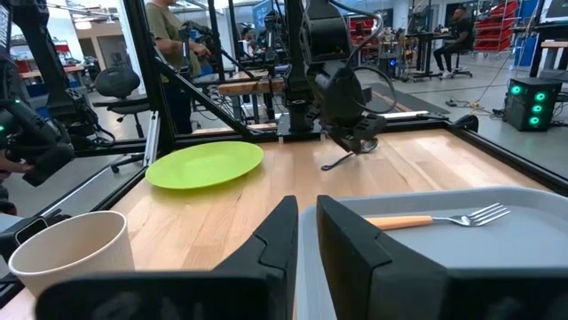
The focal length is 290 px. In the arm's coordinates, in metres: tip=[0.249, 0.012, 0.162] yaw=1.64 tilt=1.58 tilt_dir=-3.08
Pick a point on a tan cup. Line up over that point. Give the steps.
Tan cup: pixel (82, 247)
Where the gripper would land: below the image
Gap right in the image ≈ -0.206 m
Gap up in the image ≈ 0.124 m
Image right, in the arm's axes = (cos(yaw), sin(yaw)) = (cos(1.64), sin(1.64)) = (-0.069, 0.998)
Image up, in the arm's axes = (-sin(yaw), cos(yaw)) = (-0.998, -0.069)
Move = gap right × image right + gap up × image up = -0.206 × (-0.069, 0.998) + 0.124 × (-0.998, -0.069) = (-0.110, -0.214) m
Goal = tip + move = (0.249, 0.012) + (-0.110, -0.214) = (0.139, -0.202) m
Length of the move = √((-0.110)² + (-0.214)²) = 0.241 m
Lined up to begin with (within 0.02 m)? 0.241 ≥ 0.02, so no
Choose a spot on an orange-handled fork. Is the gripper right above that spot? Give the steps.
Orange-handled fork: pixel (495, 212)
Where the gripper would land: below the image
Gap right in the image ≈ 0.263 m
Gap up in the image ≈ 0.240 m
Image right, in the arm's axes = (cos(yaw), sin(yaw)) = (cos(1.64), sin(1.64)) = (-0.069, 0.998)
Image up, in the arm's axes = (-sin(yaw), cos(yaw)) = (-0.998, -0.069)
Move = gap right × image right + gap up × image up = 0.263 × (-0.069, 0.998) + 0.240 × (-0.998, -0.069) = (-0.258, 0.246) m
Goal = tip + move = (0.249, 0.012) + (-0.258, 0.246) = (-0.009, 0.258) m
Length of the move = √((-0.258)² + 0.246²) = 0.356 m
Lined up (within 0.02 m)? 0.356 ≥ 0.02, so no
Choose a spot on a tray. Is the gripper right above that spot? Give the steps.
Tray: pixel (501, 244)
Where the gripper would land: below the image
Gap right in the image ≈ 0.228 m
Gap up in the image ≈ 0.179 m
Image right, in the arm's axes = (cos(yaw), sin(yaw)) = (cos(1.64), sin(1.64)) = (-0.069, 0.998)
Image up, in the arm's axes = (-sin(yaw), cos(yaw)) = (-0.998, -0.069)
Move = gap right × image right + gap up × image up = 0.228 × (-0.069, 0.998) + 0.179 × (-0.998, -0.069) = (-0.194, 0.215) m
Goal = tip + move = (0.249, 0.012) + (-0.194, 0.215) = (0.055, 0.227) m
Length of the move = √((-0.194)² + 0.215²) = 0.290 m
Lined up (within 0.02 m)? 0.290 ≥ 0.02, so no
